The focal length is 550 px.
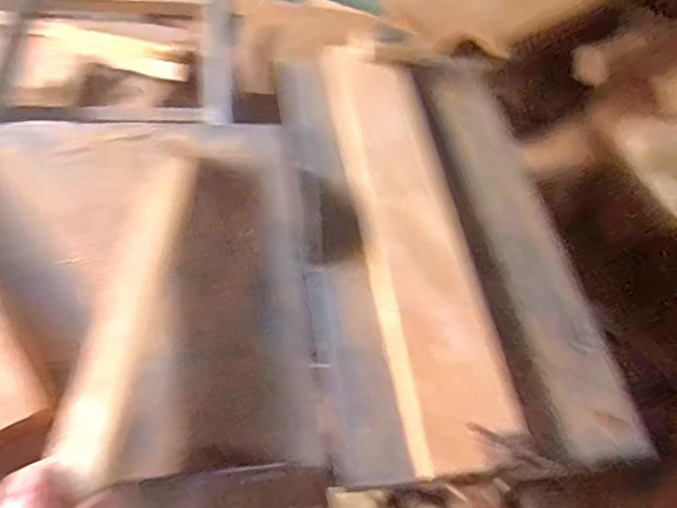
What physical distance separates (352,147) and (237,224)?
0.263 m

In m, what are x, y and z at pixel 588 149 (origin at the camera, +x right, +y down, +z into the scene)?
(0.570, -0.238, 1.249)

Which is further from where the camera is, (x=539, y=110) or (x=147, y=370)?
(x=539, y=110)

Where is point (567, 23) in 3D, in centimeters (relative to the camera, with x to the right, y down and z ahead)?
(53.1, -53.3, 126.6)

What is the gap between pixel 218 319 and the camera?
2.600 ft

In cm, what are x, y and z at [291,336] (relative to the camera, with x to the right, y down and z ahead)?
(-6.5, 11.5, 76.1)

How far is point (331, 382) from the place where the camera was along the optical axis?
711 mm

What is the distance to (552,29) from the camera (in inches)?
52.56

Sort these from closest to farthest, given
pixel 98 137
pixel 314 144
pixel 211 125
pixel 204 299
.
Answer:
pixel 204 299 → pixel 98 137 → pixel 314 144 → pixel 211 125

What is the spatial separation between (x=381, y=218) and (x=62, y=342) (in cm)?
50.2

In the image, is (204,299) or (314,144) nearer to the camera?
(204,299)

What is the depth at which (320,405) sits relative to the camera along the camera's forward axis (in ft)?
2.286

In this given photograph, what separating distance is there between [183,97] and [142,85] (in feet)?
0.438

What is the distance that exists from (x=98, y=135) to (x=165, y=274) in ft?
1.087

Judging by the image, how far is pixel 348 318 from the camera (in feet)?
2.472

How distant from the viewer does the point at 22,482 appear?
0.509 metres

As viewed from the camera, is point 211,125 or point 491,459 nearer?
point 491,459

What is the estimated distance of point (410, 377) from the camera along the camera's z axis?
71.7 centimetres

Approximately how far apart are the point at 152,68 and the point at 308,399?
4.652ft

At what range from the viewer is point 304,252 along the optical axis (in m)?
0.838

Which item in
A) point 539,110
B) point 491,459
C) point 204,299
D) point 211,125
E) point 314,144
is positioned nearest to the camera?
point 491,459

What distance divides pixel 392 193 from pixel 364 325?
10.56 inches

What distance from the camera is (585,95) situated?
1.271m
